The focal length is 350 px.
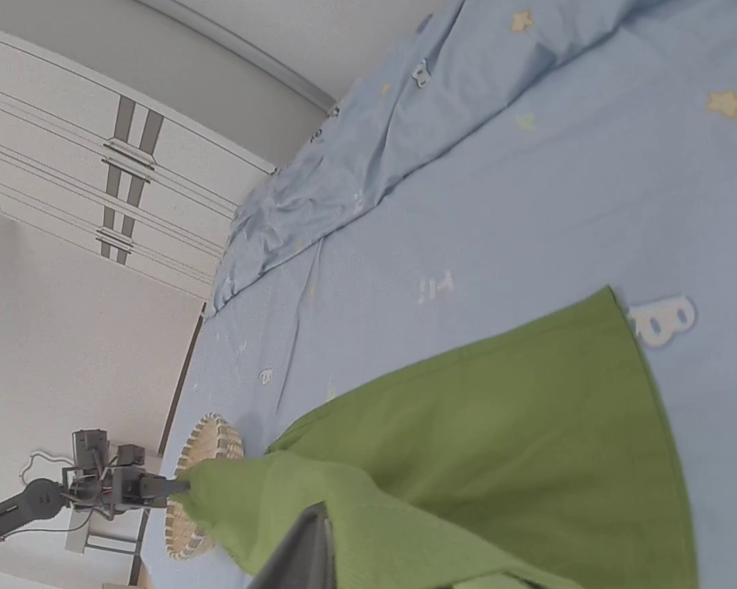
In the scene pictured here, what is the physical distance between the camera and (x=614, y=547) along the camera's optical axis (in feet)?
0.517

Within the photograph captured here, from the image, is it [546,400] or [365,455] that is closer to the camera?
[546,400]

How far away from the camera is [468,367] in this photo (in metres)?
0.312

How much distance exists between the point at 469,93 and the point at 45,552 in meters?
4.130

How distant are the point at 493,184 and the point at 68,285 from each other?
3510 millimetres

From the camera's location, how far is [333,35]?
4.205ft

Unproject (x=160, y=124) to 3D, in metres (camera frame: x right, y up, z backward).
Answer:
(-0.766, 0.659, -1.129)

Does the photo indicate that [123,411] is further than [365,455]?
Yes

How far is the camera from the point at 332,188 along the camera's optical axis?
665mm

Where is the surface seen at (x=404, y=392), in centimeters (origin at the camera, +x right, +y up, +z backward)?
(3.8, -10.0, -35.1)

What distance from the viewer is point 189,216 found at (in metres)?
1.615

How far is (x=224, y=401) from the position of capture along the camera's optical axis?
0.781 m

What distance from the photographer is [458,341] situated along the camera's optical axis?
337 millimetres

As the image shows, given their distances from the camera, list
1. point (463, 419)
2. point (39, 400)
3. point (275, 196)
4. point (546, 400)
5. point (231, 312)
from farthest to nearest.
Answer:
point (39, 400) > point (231, 312) > point (275, 196) > point (463, 419) > point (546, 400)

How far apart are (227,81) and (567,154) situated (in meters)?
1.429

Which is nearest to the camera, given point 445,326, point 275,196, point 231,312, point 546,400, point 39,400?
point 546,400

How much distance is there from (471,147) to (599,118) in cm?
17.8

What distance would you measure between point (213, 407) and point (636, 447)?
2.912 ft

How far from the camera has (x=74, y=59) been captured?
856mm

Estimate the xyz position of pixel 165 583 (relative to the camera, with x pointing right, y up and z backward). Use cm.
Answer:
(-51.5, -74.4, -63.9)

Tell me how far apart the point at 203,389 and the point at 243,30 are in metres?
1.456

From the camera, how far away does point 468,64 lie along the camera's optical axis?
44.2 cm

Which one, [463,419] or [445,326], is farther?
[445,326]
